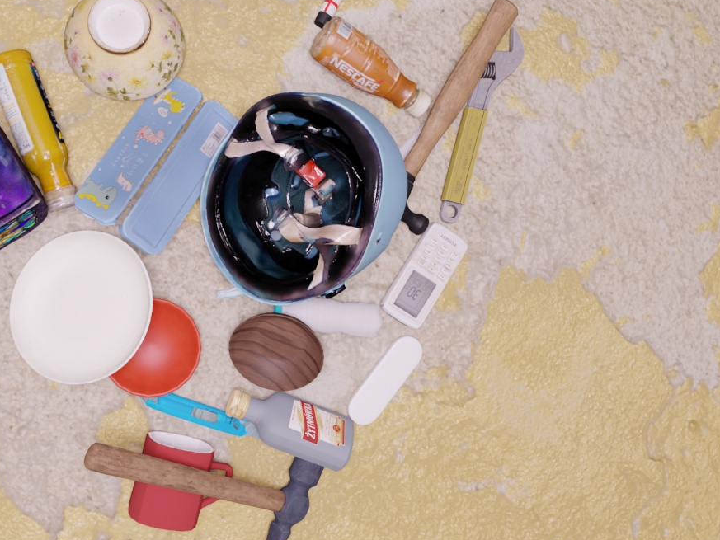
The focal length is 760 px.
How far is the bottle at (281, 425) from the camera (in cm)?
95.1
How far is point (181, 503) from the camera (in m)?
0.89
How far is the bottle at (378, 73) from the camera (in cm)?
95.8
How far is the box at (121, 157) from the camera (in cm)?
91.0
